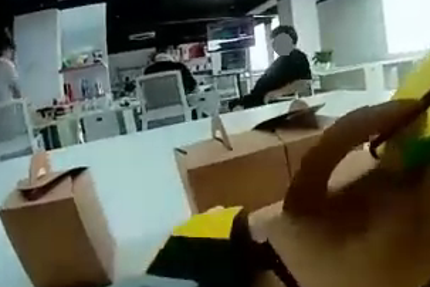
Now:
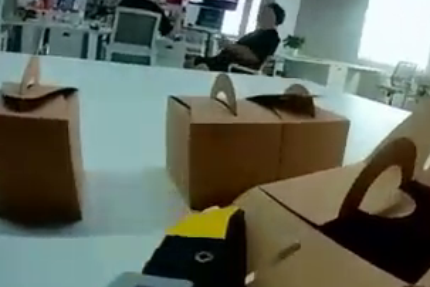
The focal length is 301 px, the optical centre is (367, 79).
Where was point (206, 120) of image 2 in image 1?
[201, 162]
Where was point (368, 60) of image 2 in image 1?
[399, 52]
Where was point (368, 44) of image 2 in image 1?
[395, 37]
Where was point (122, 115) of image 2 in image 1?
[152, 178]
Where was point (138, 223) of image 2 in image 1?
hidden
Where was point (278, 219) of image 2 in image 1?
hidden
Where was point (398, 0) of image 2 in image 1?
out of view
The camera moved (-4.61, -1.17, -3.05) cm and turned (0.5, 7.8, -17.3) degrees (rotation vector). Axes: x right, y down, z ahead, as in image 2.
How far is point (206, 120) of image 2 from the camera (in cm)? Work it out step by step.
Same point in image 1: (201, 162)
Lens distortion: too large to triangulate
Estimated depth ≈ 22.5 cm
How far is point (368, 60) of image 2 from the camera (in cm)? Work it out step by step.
Same point in image 1: (399, 52)
Lens distortion: small
Without the rotation = (399, 52) rotated by (-0.5, -7.8, 17.3) degrees = (365, 59)
Shift in x = 365 - 368 = -3 px, too small to triangulate
Estimated depth ≈ 540.6 cm
